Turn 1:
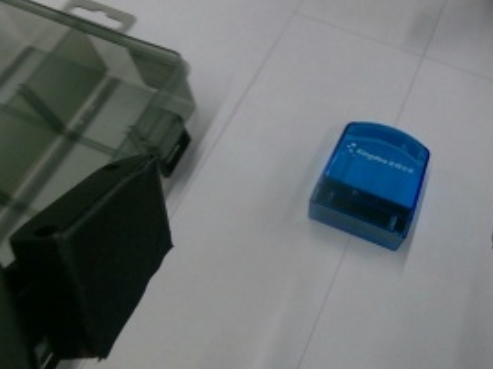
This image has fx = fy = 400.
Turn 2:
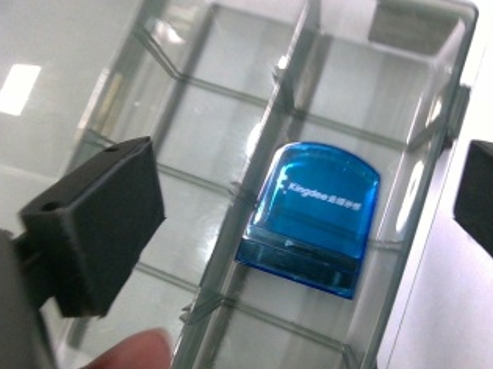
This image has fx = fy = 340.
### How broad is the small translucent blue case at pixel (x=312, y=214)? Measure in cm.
4.8 centimetres

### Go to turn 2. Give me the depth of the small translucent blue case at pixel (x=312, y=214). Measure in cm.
14.2 centimetres

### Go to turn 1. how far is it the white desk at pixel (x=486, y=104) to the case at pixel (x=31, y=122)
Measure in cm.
26.2 centimetres

